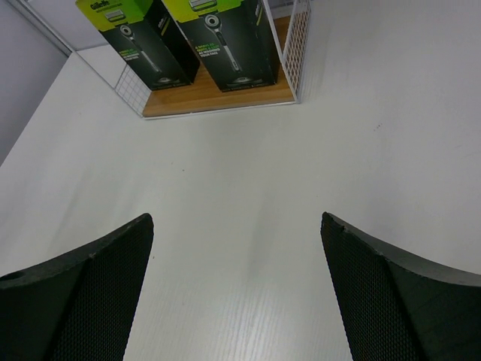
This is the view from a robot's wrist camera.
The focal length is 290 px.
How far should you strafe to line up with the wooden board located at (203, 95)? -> It's 57 millimetres left.
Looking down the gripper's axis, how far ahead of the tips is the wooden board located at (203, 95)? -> 353 millimetres more.
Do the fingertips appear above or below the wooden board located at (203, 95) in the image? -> The fingertips appear below the wooden board located at (203, 95) in the image.
